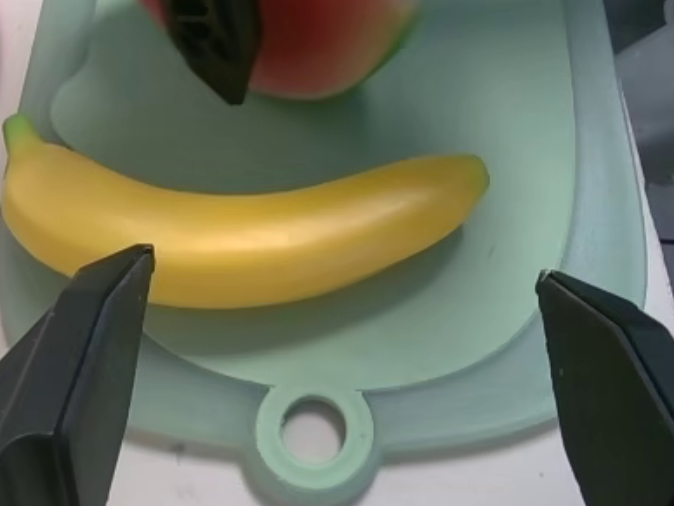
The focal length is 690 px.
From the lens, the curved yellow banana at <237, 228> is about 18.6cm away.
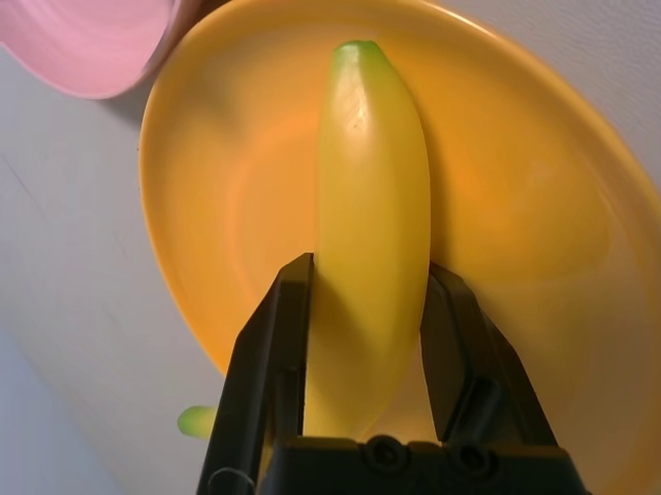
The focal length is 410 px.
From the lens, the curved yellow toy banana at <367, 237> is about 10.2cm away.
